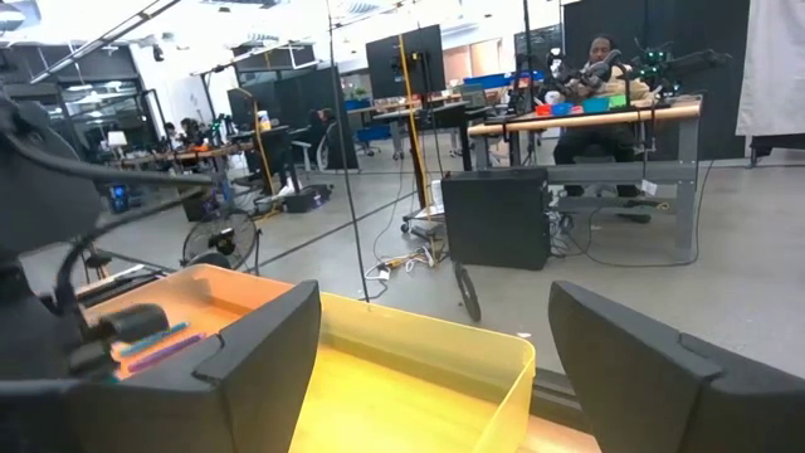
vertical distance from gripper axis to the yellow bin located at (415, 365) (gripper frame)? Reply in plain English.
About 20.0 cm down.
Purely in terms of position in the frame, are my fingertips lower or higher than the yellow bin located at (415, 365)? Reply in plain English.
In the frame, the fingertips appear higher than the yellow bin located at (415, 365).
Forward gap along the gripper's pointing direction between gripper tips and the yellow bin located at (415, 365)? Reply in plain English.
Roughly 22.0 cm.
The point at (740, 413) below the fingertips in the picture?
Yes.
